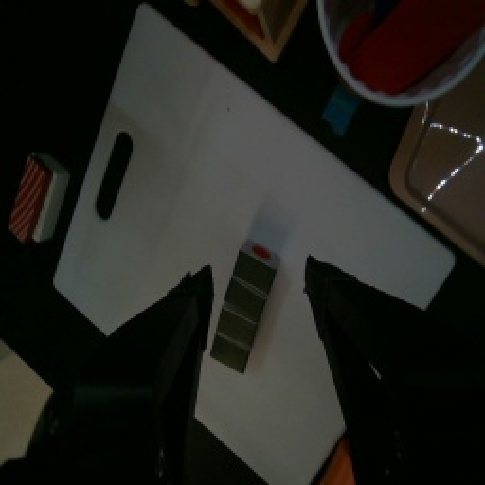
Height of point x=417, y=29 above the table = 0.062 m
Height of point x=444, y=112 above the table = 0.000 m
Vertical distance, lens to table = 0.286 m
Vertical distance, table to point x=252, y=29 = 0.019 m
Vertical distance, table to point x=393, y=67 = 0.059 m
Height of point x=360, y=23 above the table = 0.047 m
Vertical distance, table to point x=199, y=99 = 0.000 m
